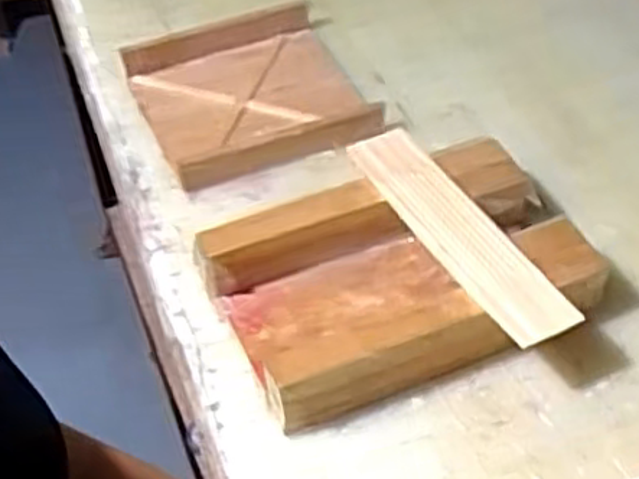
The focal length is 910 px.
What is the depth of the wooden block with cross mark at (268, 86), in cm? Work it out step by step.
Edge pixels: (146, 124), (339, 65)
True span ~ 20.0 cm
Span in pixels = sqrt((339 - 146)**2 + (124 - 65)**2) = 202 px
Distance from the camera = focal length * true span / span in pixels = 910 * 20.0 / 202 = 90.1 cm
